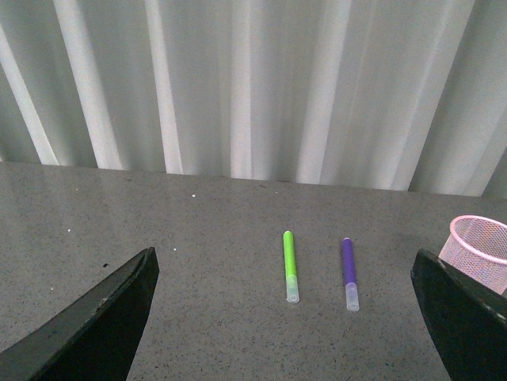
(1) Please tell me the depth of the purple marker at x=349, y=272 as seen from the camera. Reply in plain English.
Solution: Estimated at 17.9 inches.
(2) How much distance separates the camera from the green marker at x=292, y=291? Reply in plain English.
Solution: Maybe 16.5 inches.
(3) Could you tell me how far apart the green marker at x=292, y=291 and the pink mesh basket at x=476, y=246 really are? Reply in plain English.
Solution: 10.4 inches or so.
